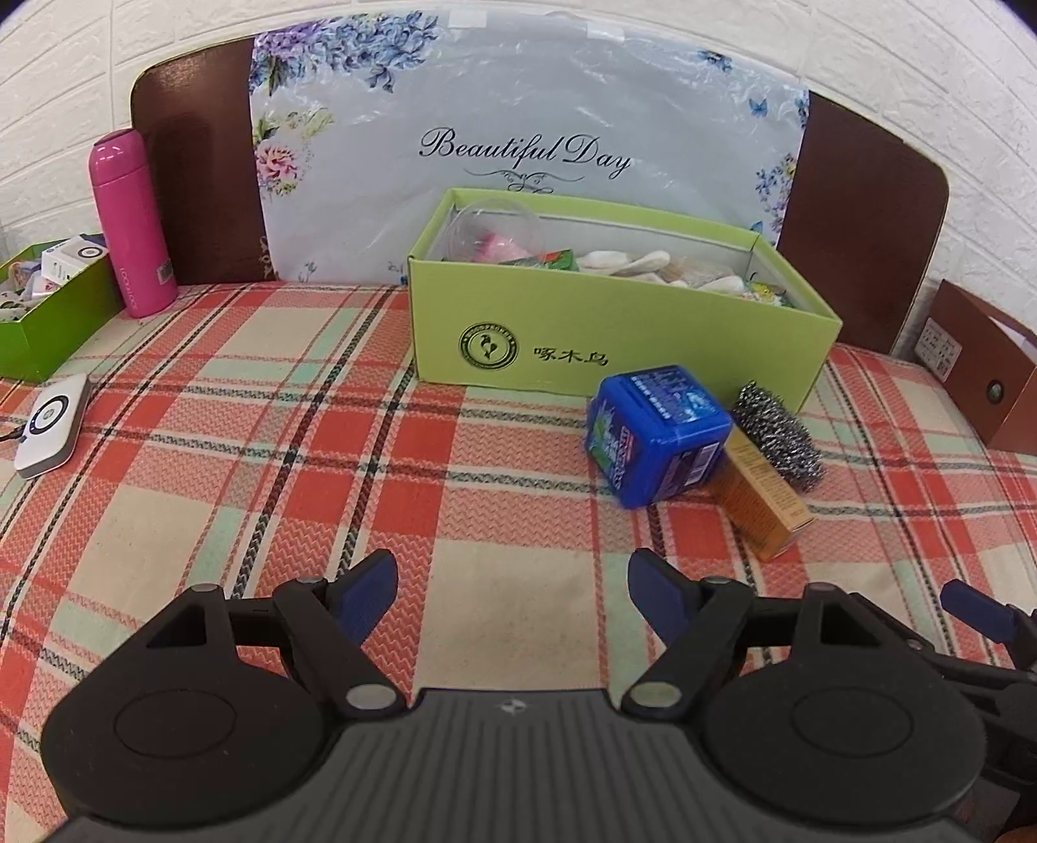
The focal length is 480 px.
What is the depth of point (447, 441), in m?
0.280
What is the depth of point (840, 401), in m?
0.348
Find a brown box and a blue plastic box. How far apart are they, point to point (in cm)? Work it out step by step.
Brown box: at (761, 504), depth ≈ 23.1 cm
Blue plastic box: at (656, 431), depth ≈ 22.3 cm
Gap across the image ≈ 7.5 cm
Depth gap = 23.1 − 22.3 = 0.8 cm
Straight-line distance = √(gap across the image² + depth gap²) = √(7.5² + 0.8²) = 7.5 cm
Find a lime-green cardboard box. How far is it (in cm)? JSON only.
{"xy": [487, 326], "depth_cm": 28.3}
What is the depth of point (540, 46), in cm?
28.5
